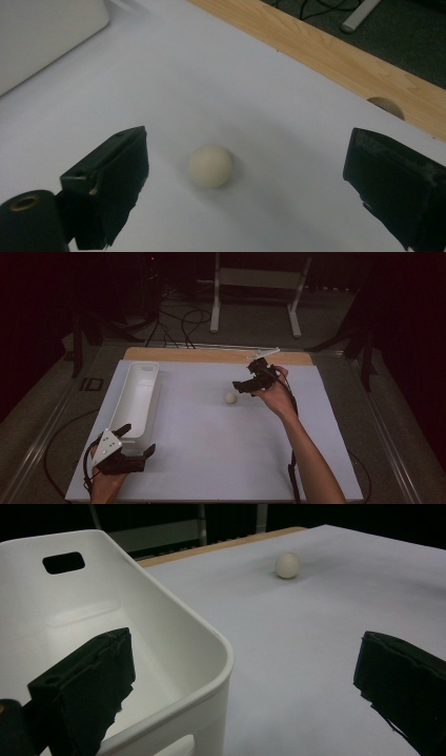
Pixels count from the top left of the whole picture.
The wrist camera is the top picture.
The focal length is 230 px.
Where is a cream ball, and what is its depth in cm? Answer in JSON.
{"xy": [209, 166], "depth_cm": 20.1}
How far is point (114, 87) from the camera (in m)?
0.28
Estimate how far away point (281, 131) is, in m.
0.26
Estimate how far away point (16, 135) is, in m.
0.25
